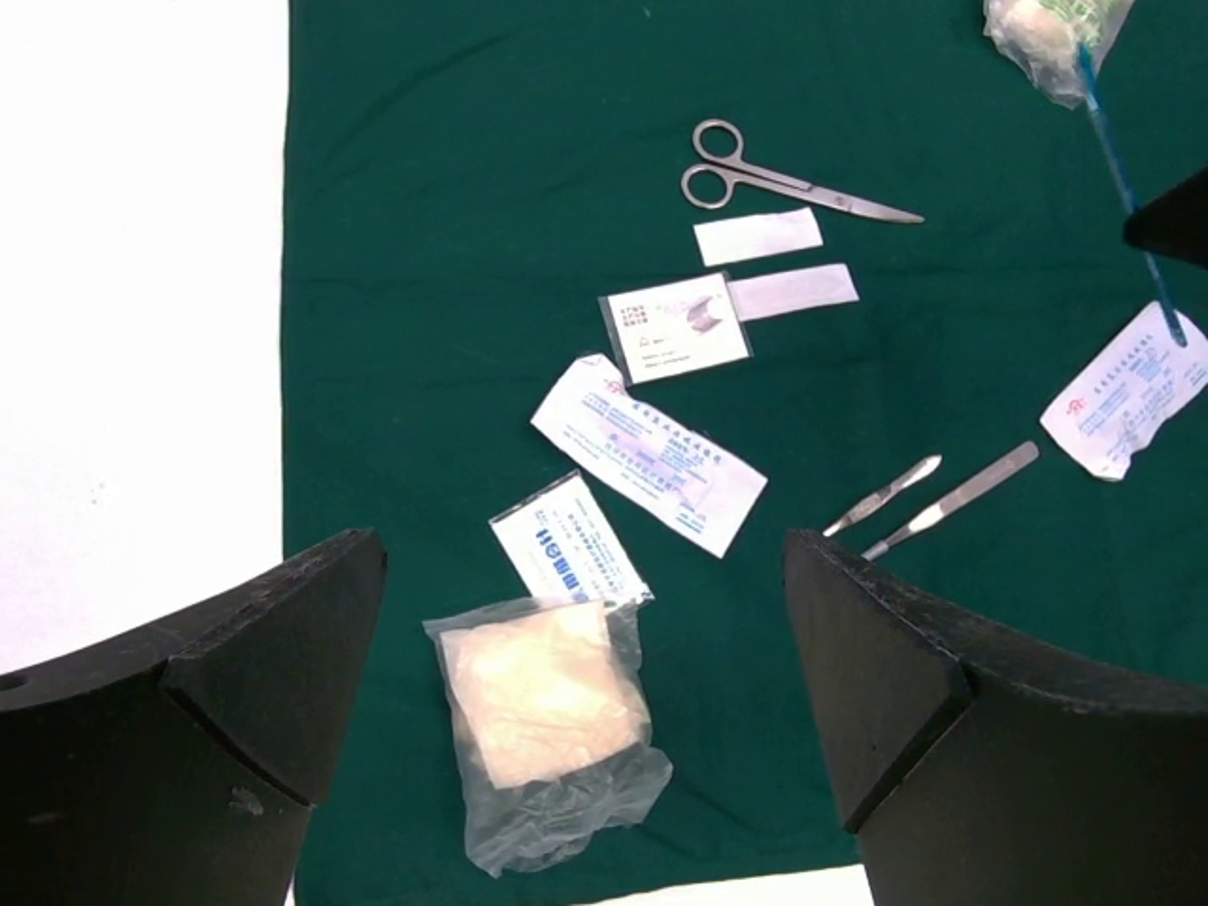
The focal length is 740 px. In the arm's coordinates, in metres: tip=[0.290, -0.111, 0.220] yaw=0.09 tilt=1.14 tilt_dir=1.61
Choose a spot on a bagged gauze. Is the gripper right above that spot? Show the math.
Bagged gauze: at (1039, 33)
Where the gripper would land: (549, 603)
Error right in the picture ≈ 0.267 m
Error up in the picture ≈ 0.311 m
Picture right, in the arm's axes = (cos(yaw), sin(yaw)) = (cos(0.09), sin(0.09)) = (0.996, 0.090)
Picture up, in the arm's axes = (-sin(yaw), cos(yaw)) = (-0.090, 0.996)
Move = error right * picture right + error up * picture up = 0.267 * (0.996, 0.090) + 0.311 * (-0.090, 0.996) = (0.238, 0.334) m
Target = tip + move = (0.290, -0.111) + (0.238, 0.334) = (0.528, 0.223) m
Length of the move = sqrt(0.238^2 + 0.334^2) = 0.410 m
Lined up (within 0.02 m)? 0.410 >= 0.02, so no
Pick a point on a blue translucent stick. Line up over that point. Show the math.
Blue translucent stick: at (1097, 112)
Where the gripper would land: (549, 603)
Error right in the picture ≈ 0.307 m
Error up in the picture ≈ 0.276 m
Picture right, in the arm's axes = (cos(yaw), sin(yaw)) = (cos(0.09), sin(0.09)) = (0.996, 0.090)
Picture up, in the arm's axes = (-sin(yaw), cos(yaw)) = (-0.090, 0.996)
Move = error right * picture right + error up * picture up = 0.307 * (0.996, 0.090) + 0.276 * (-0.090, 0.996) = (0.281, 0.303) m
Target = tip + move = (0.290, -0.111) + (0.281, 0.303) = (0.571, 0.192) m
Length of the move = sqrt(0.281^2 + 0.303^2) = 0.413 m
Lined up before the move (within 0.02 m)? 0.413 >= 0.02, so no
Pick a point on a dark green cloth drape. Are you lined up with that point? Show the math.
Dark green cloth drape: at (487, 155)
Where the gripper would land: (549, 603)
Error right in the picture ≈ -0.035 m
Error up in the picture ≈ 0.217 m
Picture right, in the arm's axes = (cos(yaw), sin(yaw)) = (cos(0.09), sin(0.09)) = (0.996, 0.090)
Picture up, in the arm's axes = (-sin(yaw), cos(yaw)) = (-0.090, 0.996)
Move = error right * picture right + error up * picture up = -0.035 * (0.996, 0.090) + 0.217 * (-0.090, 0.996) = (-0.054, 0.213) m
Target = tip + move = (0.290, -0.111) + (-0.054, 0.213) = (0.236, 0.102) m
Length of the move = sqrt((-0.054)^2 + 0.213^2) = 0.220 m
Lined up (within 0.02 m)? 0.220 >= 0.02, so no
